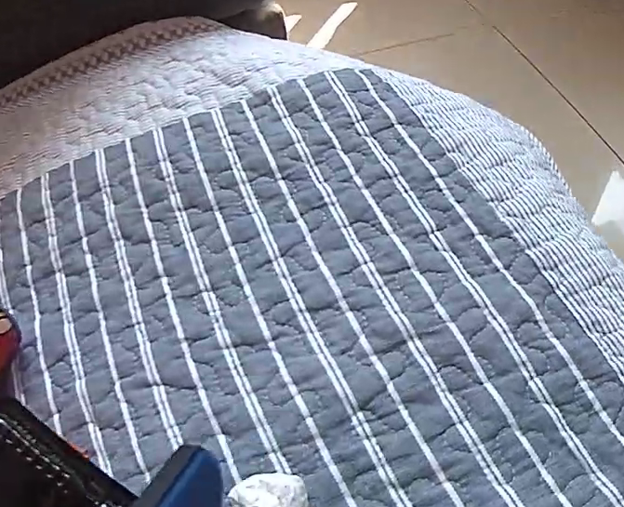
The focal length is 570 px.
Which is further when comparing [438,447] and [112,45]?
[112,45]

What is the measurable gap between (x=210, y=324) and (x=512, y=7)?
91.4 centimetres

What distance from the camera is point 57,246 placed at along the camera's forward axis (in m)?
0.342

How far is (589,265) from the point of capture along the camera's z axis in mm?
288

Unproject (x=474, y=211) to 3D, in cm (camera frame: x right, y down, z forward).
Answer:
(9.3, -2.5, 31.9)

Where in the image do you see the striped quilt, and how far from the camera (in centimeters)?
[391,357], 27.8 centimeters

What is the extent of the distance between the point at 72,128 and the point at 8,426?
266mm

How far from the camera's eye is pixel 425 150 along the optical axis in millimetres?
353

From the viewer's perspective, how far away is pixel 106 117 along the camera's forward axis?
0.402 meters

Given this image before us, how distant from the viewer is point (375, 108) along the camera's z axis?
0.378 meters

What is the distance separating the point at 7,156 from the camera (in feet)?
1.301

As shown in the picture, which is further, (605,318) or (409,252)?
(409,252)

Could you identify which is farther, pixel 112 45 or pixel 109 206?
pixel 112 45

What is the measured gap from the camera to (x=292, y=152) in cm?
36.1

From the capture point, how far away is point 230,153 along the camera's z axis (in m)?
0.363

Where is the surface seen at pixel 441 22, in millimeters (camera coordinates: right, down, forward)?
(208, -408, 930)

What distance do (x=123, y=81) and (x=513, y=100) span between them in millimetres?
582

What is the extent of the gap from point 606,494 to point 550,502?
28 millimetres
